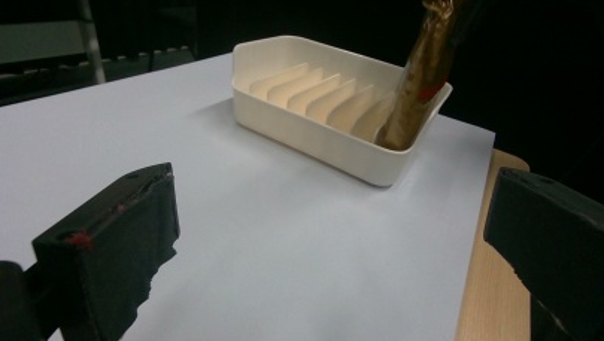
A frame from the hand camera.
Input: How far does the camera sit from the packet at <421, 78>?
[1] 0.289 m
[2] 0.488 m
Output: [1]
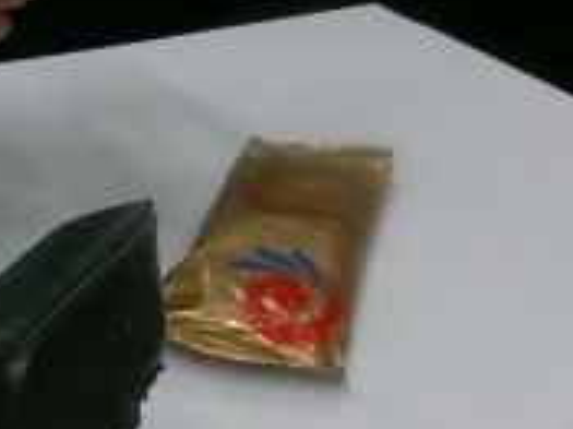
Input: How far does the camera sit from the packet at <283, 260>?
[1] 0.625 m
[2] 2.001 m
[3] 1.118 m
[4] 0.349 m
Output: [4]
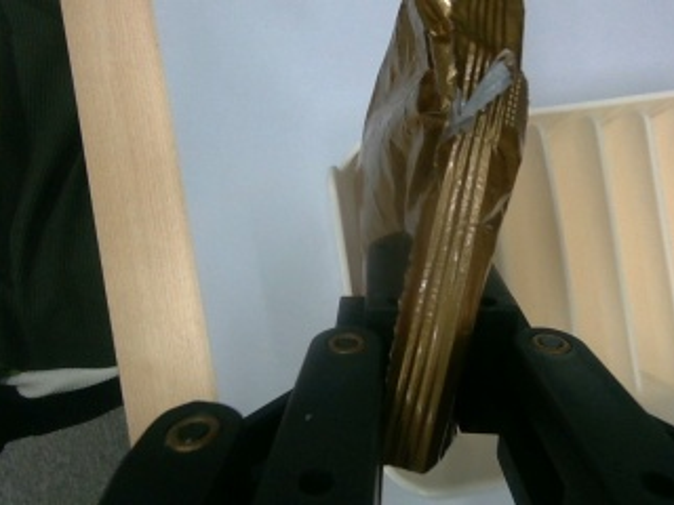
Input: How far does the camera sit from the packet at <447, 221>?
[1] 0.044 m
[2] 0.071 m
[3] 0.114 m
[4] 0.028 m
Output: [2]
